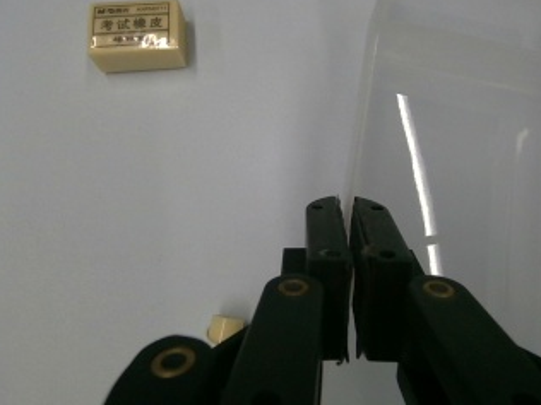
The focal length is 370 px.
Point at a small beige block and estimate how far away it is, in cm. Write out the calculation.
Pixel: (139, 29)
Edge pixels: (89, 38), (184, 33)
Apparent size = √((184 − 89)² + (38 − 33)²) = 95 px
True size ≈ 3.4 cm
Distance from the camera = focal length × true size / apparent size = 370 × 3.4 / 95 = 13.2 cm
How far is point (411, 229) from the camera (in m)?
0.117
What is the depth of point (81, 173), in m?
0.134
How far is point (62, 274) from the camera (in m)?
0.126
